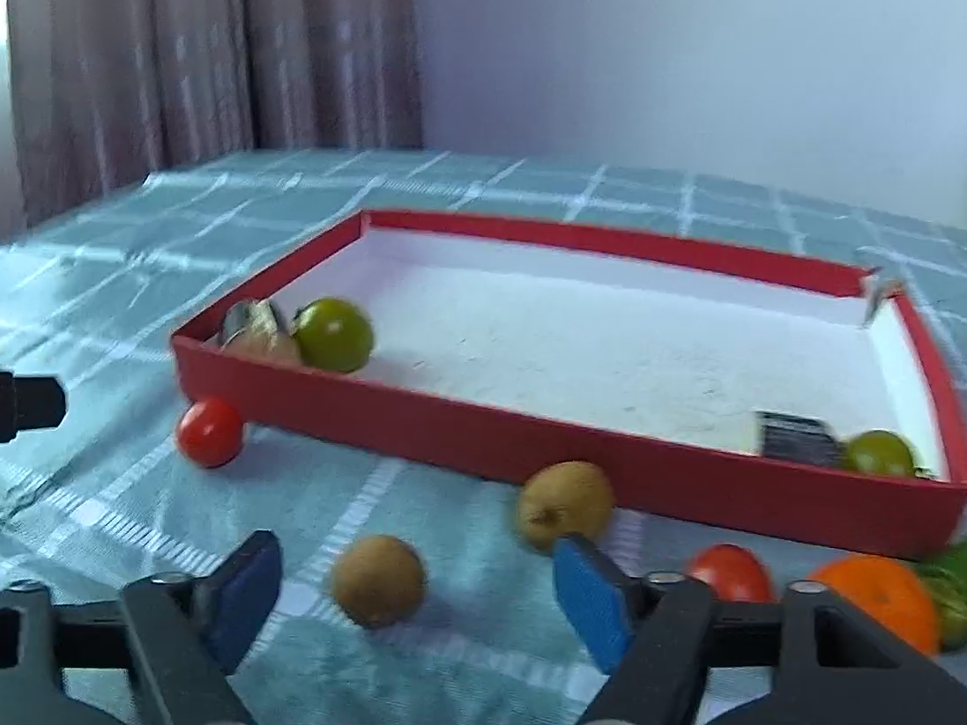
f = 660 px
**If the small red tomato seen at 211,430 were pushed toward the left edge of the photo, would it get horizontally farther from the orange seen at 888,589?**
yes

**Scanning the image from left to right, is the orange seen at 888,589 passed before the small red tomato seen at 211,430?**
no

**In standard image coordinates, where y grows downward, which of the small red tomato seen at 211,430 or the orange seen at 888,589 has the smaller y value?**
the small red tomato

